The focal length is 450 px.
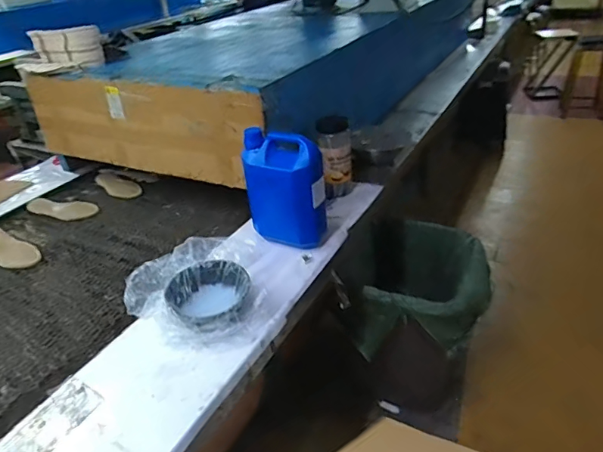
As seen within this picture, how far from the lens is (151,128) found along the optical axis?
1293 mm

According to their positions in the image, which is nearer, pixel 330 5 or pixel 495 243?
pixel 330 5

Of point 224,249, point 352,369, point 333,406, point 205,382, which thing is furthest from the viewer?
point 352,369

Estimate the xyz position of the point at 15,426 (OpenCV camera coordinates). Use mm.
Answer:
(-465, 327, 732)

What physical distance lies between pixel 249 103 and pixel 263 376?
78.5 centimetres

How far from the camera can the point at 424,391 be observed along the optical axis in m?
1.526

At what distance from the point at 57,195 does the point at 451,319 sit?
1319 millimetres

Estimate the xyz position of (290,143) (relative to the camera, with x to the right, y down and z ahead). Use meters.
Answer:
(-0.023, -0.179, 0.979)

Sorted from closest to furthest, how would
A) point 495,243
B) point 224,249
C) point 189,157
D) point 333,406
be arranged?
point 224,249 → point 189,157 → point 333,406 → point 495,243

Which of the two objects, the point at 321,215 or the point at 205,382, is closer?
the point at 205,382

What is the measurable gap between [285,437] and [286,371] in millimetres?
183

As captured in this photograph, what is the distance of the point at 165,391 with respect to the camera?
770mm

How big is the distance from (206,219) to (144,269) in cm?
38.7

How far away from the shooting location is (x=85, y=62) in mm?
1504

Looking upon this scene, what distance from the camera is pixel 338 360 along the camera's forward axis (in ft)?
5.485

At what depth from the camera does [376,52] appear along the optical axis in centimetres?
201.0

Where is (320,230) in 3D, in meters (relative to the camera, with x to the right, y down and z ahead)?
(0.045, 0.012, 1.076)

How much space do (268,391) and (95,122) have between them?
969 mm

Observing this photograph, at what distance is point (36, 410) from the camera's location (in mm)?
762

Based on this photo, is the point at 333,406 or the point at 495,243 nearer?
the point at 333,406

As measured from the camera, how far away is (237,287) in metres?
0.924

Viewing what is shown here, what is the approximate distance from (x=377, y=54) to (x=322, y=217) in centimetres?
124.5

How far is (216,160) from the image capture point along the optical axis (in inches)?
48.24
